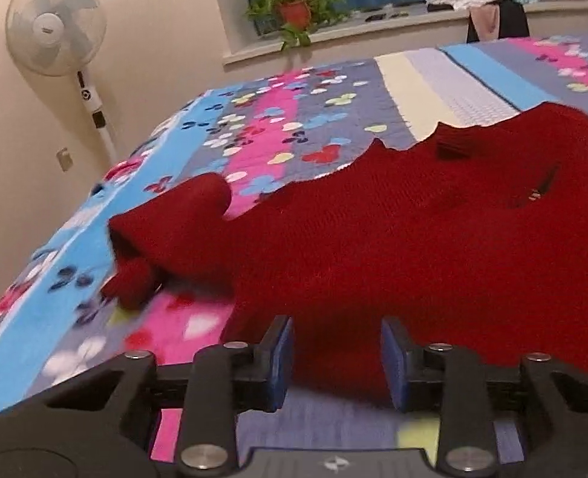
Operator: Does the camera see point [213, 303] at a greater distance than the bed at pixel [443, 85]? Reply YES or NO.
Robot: NO
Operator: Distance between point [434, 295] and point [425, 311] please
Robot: approx. 1.4 centimetres
